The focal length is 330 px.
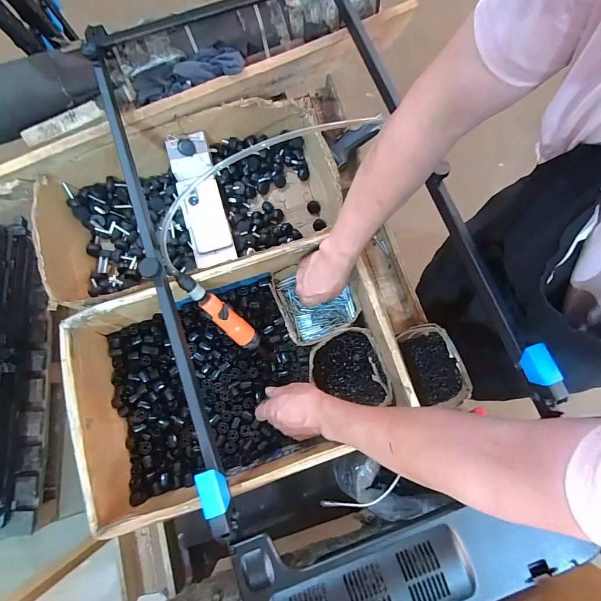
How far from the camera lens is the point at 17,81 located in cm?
67.9

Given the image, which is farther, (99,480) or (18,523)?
(18,523)

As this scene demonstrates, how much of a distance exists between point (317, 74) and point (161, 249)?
594 millimetres

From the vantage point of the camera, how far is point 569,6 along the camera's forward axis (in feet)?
0.792

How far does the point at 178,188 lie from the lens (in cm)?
74.0

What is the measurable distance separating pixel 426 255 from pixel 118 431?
1.390m

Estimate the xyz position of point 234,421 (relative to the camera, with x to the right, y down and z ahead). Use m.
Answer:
(-0.127, 0.234, 0.645)

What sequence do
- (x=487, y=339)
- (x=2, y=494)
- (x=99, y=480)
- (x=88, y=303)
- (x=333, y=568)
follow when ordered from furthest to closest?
(x=2, y=494) > (x=487, y=339) > (x=88, y=303) > (x=99, y=480) > (x=333, y=568)

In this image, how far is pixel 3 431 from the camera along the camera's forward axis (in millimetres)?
1153

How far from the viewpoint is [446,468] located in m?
0.339

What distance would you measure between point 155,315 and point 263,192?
368 millimetres

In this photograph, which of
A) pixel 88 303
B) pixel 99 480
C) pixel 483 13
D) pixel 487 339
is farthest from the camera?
pixel 487 339

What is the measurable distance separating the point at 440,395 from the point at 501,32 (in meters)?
0.587

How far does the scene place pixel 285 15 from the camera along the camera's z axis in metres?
0.697

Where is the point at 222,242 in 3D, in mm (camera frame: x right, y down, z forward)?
(-160, -120, 686)

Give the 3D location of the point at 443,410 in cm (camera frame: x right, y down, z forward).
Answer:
(17.1, 13.2, 40.0)

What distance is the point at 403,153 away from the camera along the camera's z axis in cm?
40.2

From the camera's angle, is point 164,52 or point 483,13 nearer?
point 483,13

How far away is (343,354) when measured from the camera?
66.0 cm

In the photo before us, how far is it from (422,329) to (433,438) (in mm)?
364

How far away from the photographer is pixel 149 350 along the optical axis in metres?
0.671

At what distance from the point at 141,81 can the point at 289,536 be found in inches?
38.68
